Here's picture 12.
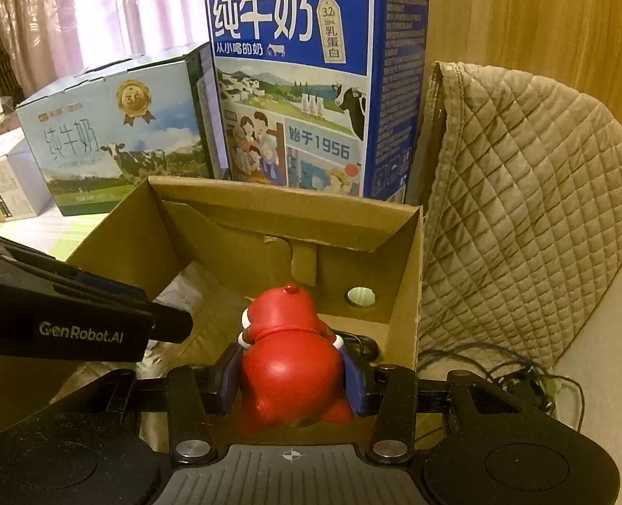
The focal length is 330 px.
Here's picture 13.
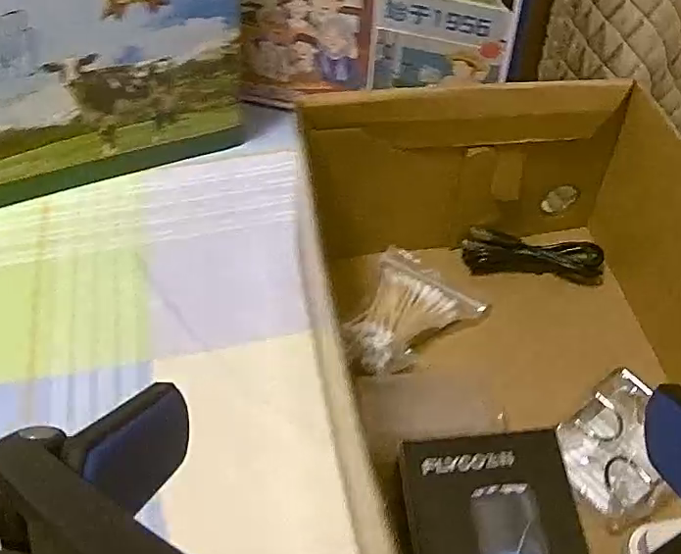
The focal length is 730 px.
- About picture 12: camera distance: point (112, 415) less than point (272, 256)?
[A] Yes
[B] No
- [A] Yes
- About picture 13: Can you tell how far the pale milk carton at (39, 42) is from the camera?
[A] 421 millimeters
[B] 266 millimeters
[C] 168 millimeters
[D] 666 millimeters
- [A] 421 millimeters
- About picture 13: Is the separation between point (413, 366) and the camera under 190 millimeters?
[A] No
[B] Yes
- [A] No
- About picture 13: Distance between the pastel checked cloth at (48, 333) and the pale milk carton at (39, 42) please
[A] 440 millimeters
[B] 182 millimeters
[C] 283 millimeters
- [B] 182 millimeters
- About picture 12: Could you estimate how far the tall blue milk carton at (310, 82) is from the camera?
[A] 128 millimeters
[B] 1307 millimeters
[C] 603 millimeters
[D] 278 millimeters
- [D] 278 millimeters
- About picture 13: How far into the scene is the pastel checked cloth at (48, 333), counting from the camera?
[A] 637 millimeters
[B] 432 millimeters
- [B] 432 millimeters
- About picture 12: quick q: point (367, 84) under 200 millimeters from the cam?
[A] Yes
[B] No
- [B] No
